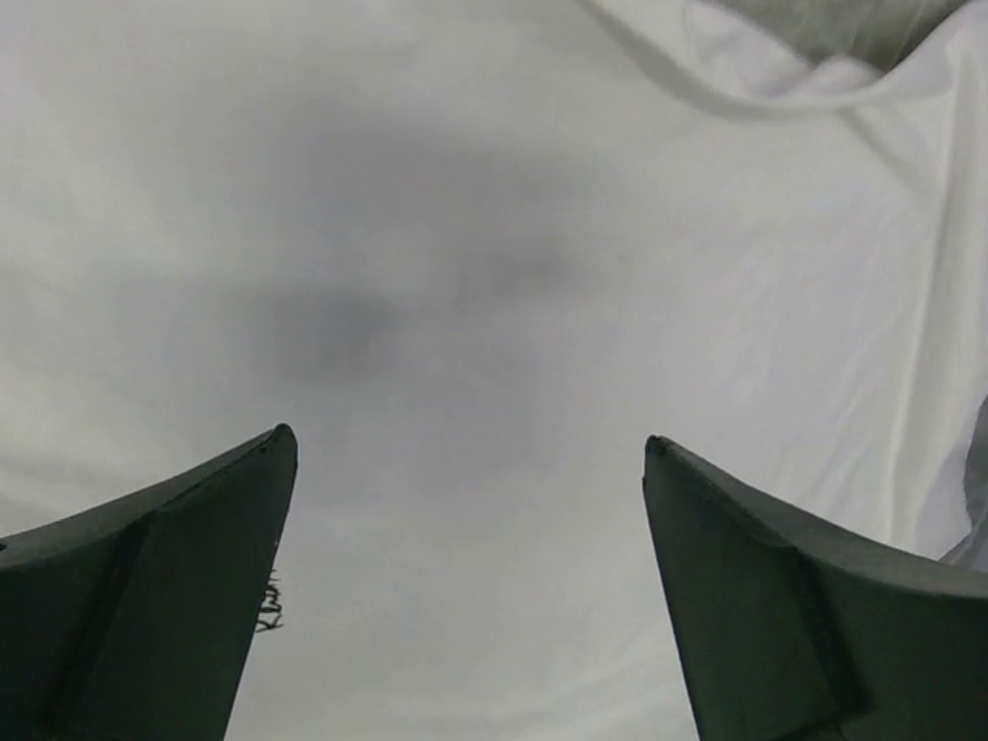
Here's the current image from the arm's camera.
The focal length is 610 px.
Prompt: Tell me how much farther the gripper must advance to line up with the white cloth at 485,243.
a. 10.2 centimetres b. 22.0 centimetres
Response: a.

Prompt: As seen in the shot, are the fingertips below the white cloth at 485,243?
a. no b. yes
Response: b.

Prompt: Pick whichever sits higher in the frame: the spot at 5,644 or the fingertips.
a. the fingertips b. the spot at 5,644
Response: a.

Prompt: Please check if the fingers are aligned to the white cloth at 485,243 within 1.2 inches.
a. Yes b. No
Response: a.

